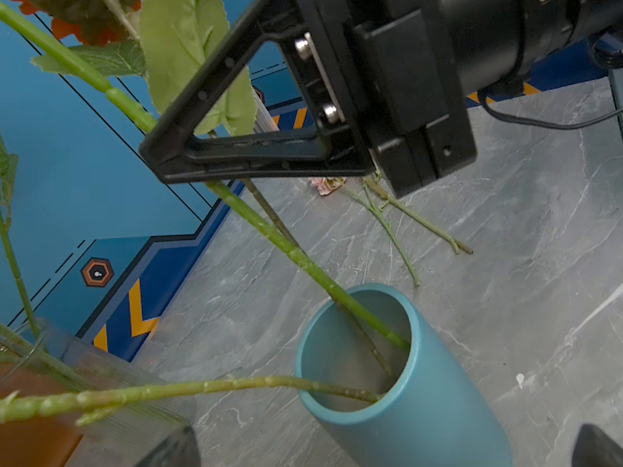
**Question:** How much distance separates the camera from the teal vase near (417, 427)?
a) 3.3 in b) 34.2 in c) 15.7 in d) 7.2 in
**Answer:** d

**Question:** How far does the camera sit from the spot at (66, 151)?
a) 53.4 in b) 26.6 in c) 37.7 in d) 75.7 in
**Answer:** b

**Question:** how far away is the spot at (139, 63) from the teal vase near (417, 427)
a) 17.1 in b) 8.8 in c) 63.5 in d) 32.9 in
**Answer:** b

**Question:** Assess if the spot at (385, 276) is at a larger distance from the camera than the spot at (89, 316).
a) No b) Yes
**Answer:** a

